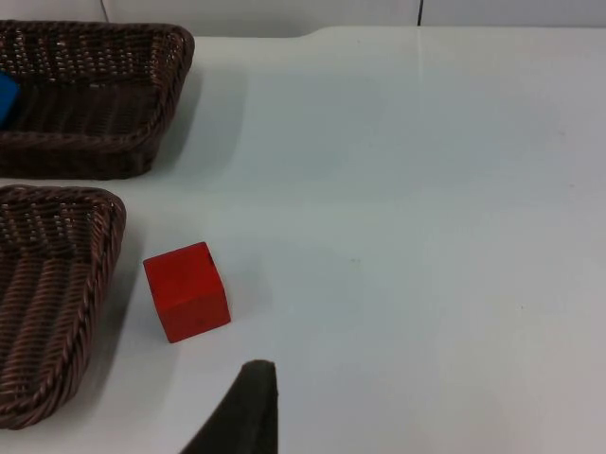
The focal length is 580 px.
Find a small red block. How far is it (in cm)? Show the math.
Location: (184, 279)
Opposite edges: (174, 251), (200, 332)
Size in pixels = sqrt((200 - 174)^2 + (332 - 251)^2) = 85 px
Real size ≈ 6.5 cm
Depth = focal length * real size / size in pixels = 580 * 6.5 / 85 = 44.4 cm
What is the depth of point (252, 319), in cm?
45.0
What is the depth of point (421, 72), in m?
0.654
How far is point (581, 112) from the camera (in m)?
0.598
